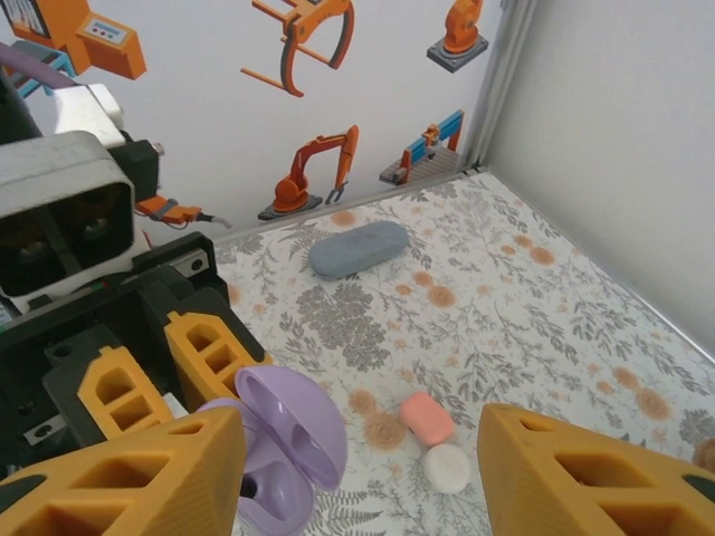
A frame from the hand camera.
| the coral case at column 427, row 417 camera depth | 491 millimeters |
| depth reading for the white case at column 447, row 467 | 456 millimeters |
| nearest to cam (the spot at column 613, row 70|the spot at column 193, row 331) | the spot at column 193, row 331 |
| which farther the spot at column 546, row 496 vs the spot at column 302, row 241 | the spot at column 302, row 241 |
| estimated depth of the spot at column 451, row 135 | 878 millimeters |
| camera range to the spot at column 687, row 481 | 62 millimeters |
